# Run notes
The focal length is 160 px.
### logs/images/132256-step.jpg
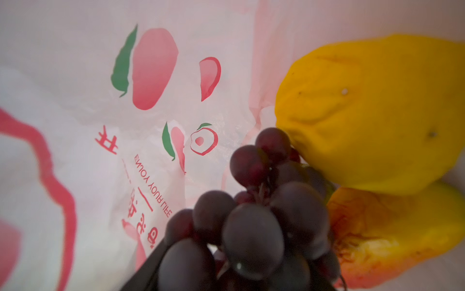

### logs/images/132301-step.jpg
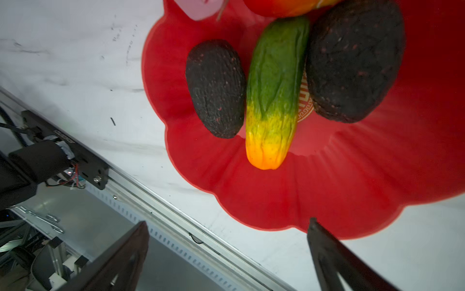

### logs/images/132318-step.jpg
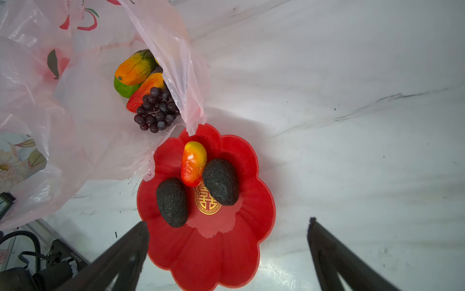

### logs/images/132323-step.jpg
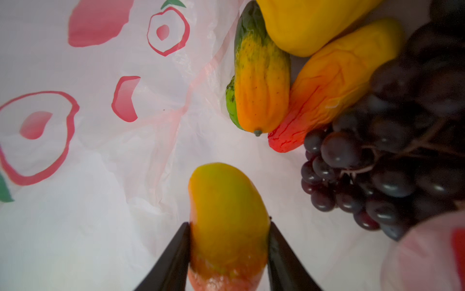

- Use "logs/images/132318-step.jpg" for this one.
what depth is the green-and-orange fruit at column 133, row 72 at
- around 32 centimetres
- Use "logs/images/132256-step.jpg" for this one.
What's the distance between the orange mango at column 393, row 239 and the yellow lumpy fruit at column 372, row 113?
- around 6 centimetres
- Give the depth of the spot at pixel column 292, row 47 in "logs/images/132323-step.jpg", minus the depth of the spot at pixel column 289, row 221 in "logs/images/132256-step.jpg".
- 4 centimetres
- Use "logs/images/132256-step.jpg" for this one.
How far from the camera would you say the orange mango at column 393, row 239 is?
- around 8 centimetres
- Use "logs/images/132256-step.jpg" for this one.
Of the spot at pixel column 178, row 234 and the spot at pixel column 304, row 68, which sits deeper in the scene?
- the spot at pixel column 304, row 68
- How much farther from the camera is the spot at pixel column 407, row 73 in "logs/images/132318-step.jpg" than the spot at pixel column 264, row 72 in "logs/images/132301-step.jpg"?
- 12 centimetres
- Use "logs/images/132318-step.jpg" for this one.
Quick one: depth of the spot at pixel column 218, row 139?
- around 28 centimetres
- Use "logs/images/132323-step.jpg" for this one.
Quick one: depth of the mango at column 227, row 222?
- around 8 centimetres
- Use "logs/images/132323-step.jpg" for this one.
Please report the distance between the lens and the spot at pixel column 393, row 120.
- around 8 centimetres
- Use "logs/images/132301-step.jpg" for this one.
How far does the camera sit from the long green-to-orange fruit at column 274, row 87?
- around 12 centimetres
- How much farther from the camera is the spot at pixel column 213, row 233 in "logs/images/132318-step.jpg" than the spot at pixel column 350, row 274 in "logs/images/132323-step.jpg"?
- 18 centimetres
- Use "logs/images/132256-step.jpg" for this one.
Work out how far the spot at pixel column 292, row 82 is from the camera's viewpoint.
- around 10 centimetres
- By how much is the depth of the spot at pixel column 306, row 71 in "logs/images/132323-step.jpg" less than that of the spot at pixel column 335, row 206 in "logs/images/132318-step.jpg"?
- 14 centimetres
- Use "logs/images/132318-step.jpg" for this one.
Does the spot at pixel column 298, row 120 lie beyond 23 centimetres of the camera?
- yes
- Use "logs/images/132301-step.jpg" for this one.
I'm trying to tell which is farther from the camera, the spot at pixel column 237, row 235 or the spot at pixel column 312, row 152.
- the spot at pixel column 237, row 235
